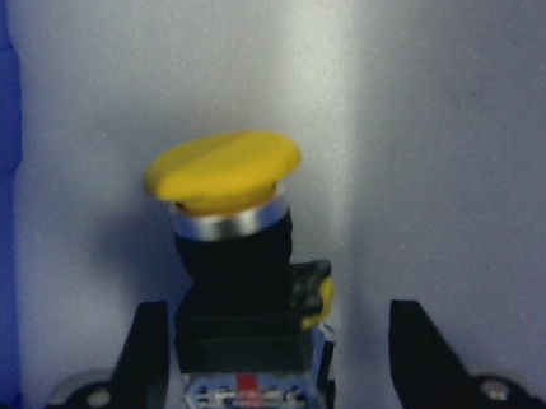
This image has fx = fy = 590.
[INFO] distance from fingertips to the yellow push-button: 5 cm
